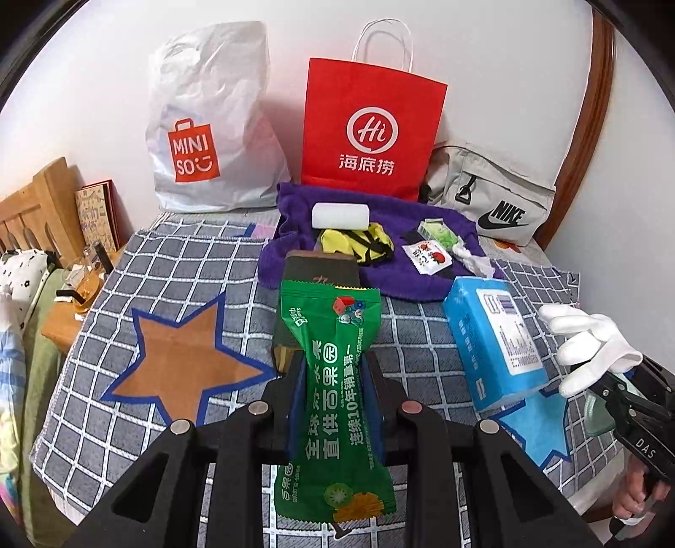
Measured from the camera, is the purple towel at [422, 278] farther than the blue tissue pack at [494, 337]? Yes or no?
yes
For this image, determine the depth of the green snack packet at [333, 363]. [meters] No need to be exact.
0.11 meters
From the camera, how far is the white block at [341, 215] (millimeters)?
352 millimeters
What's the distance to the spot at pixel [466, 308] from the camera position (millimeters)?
269 millimeters
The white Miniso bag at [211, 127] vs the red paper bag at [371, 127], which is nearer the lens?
the white Miniso bag
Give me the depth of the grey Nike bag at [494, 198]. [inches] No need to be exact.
17 inches
